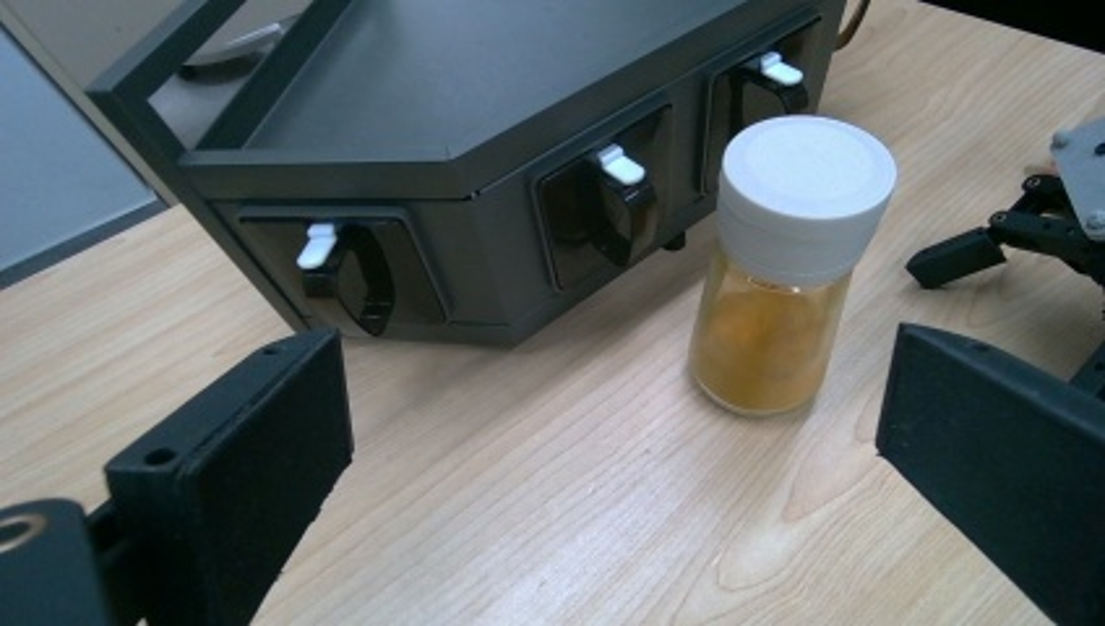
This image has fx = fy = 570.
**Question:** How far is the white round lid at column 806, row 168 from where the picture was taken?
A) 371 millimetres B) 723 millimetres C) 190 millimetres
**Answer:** C

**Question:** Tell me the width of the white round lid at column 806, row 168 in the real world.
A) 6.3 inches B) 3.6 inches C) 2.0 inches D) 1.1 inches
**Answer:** C

